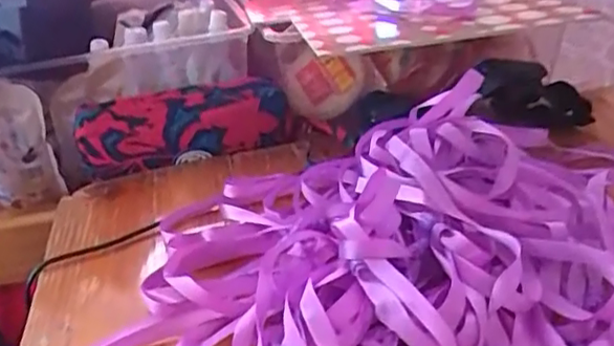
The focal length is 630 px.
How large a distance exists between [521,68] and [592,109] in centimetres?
7.4

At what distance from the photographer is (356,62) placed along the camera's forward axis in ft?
1.982

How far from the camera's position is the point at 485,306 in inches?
11.61

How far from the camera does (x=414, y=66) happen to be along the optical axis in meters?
0.627

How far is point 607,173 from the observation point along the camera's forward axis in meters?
0.393

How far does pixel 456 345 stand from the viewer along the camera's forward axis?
277 mm

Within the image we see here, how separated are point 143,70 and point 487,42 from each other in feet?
1.052

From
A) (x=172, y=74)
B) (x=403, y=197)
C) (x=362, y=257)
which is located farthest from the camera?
(x=172, y=74)

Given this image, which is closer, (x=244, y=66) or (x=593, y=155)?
(x=593, y=155)

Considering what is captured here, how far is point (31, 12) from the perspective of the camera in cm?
57.6

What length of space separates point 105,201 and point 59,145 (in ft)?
0.375

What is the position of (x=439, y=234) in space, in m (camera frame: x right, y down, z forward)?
(0.068, 0.032, 0.326)

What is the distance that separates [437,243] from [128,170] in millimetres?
324

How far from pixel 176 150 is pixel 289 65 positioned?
0.142m

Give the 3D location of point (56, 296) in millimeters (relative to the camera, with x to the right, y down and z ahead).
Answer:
(-175, 86, 441)

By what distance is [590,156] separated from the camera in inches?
18.92

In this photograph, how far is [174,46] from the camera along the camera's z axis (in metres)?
0.598

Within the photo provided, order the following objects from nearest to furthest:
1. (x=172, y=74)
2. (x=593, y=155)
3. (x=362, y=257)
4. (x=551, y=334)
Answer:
(x=551, y=334) → (x=362, y=257) → (x=593, y=155) → (x=172, y=74)

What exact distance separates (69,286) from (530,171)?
0.319 metres

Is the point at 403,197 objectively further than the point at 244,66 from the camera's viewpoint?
No

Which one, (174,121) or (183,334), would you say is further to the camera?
(174,121)

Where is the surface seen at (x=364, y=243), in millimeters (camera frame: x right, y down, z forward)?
(29, 36, 318)

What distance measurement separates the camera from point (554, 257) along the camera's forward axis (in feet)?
1.066
